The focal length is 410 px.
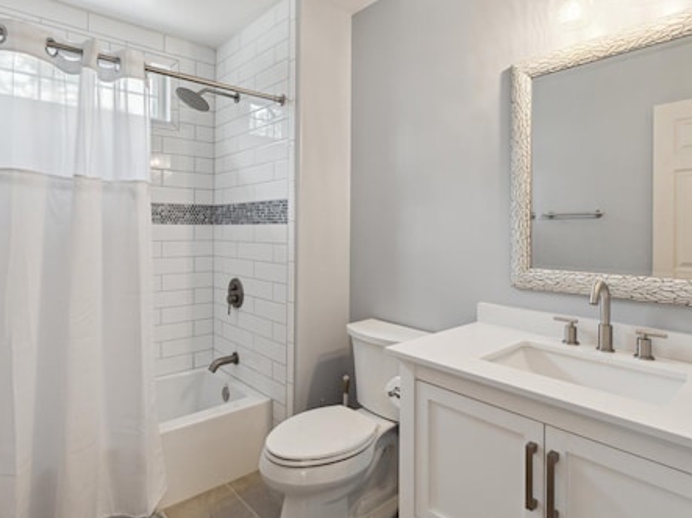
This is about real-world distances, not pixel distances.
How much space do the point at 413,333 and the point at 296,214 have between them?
79 centimetres

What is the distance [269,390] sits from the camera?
2.22 metres

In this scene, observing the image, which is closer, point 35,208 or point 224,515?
point 35,208

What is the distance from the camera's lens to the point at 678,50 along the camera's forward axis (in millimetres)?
1154

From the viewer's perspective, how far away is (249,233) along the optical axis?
2.36m

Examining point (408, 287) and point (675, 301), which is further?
point (408, 287)

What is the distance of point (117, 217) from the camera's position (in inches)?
64.7

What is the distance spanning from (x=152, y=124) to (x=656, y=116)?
2.45 meters

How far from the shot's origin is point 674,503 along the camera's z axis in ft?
2.67

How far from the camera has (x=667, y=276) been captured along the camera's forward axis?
121 centimetres

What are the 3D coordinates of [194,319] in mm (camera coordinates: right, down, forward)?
(-976, 379, 2675)

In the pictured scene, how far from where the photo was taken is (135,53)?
5.23ft

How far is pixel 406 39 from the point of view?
73.7 inches

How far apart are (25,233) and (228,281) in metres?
1.23

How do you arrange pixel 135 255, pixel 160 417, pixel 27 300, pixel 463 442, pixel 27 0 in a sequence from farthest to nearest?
pixel 160 417, pixel 27 0, pixel 135 255, pixel 27 300, pixel 463 442

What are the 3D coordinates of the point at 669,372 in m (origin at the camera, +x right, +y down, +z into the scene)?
(0.85, 0.29, 1.10)

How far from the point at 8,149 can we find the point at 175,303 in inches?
53.8

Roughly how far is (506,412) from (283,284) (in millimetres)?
1301

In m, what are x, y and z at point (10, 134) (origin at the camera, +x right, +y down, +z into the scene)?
(-1.16, -0.43, 1.39)

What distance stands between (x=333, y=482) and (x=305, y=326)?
2.48 feet

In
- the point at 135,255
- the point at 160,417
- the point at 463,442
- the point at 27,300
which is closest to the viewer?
the point at 463,442

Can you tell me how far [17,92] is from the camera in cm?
140

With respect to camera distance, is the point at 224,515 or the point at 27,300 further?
the point at 224,515
